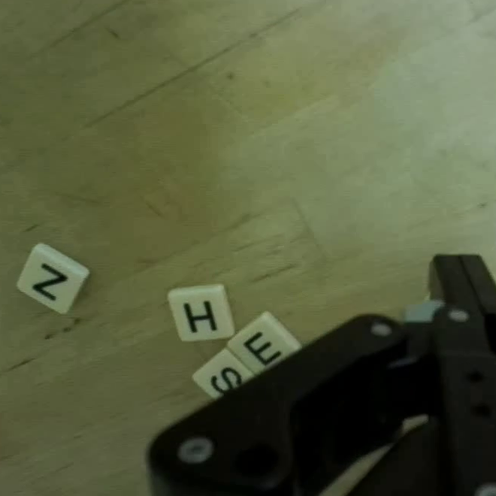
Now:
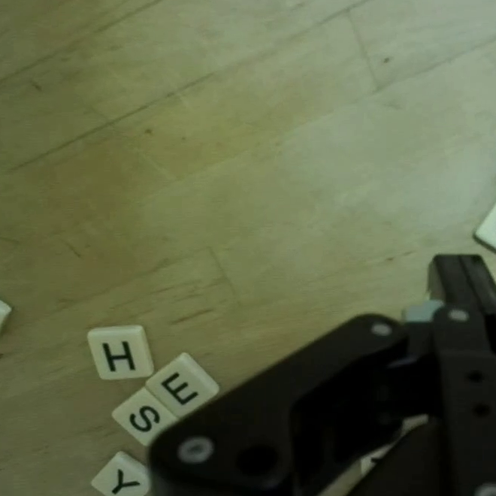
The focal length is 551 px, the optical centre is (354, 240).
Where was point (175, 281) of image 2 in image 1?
[257, 236]
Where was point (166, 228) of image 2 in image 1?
[248, 180]
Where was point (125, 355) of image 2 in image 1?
[206, 316]
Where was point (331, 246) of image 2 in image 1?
[421, 192]
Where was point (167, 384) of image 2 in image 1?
[249, 344]
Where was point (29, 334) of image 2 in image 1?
[108, 297]
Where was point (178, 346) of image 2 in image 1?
[260, 305]
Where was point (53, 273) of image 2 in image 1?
[132, 232]
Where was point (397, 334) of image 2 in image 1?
on the gripper
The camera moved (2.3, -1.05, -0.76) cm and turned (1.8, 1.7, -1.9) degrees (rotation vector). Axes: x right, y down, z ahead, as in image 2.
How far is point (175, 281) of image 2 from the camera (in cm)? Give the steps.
Same point in image 1: (257, 236)
Lens distortion: small
Corrected for the turn = (257, 236) rotated by (-1.8, -1.7, 1.9) degrees = (240, 250)
Disparity in x = 240 - 175 = 65 px
Pixels from centre = 240 - 354 = -114 px
Depth = (focal length · move right - pixels from centre · move ahead) / disparity = (551 · 2.3 - (-114) · (-0.76)) / 65 = (1267.3 - 86.64) / 65 = 1180.66 / 65 = 18.2 cm
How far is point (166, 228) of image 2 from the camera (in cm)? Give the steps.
Same point in image 1: (248, 180)
Lens distortion: small
Corrected for the turn = (248, 180) rotated by (-1.8, -1.7, 1.9) degrees = (233, 193)
Disparity in x = 233 - 166 = 67 px
Pixels from centre = 233 - 354 = -121 px
Depth = (focal length · move right - pixels from centre · move ahead) / disparity = (551 · 2.3 - (-121) · (-0.76)) / 67 = (1267.3 - 91.96) / 67 = 1175.34 / 67 = 17.5 cm
